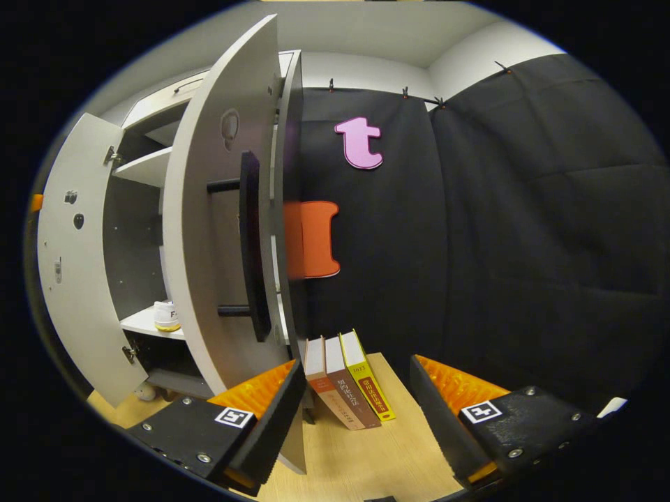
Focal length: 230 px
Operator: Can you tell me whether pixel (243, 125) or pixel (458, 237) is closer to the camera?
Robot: pixel (243, 125)
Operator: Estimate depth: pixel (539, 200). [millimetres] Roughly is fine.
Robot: 448
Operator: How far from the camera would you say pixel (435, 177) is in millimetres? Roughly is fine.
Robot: 841
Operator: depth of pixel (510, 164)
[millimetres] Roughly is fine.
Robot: 535
